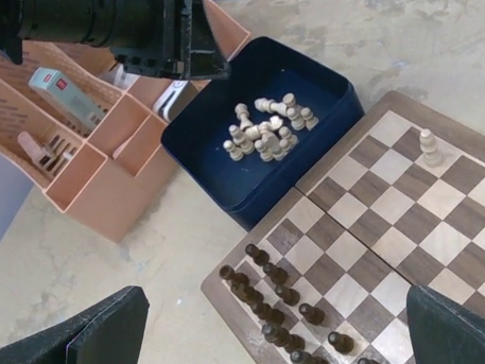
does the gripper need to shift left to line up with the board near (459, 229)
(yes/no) No.
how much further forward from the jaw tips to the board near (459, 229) 0.168 m.
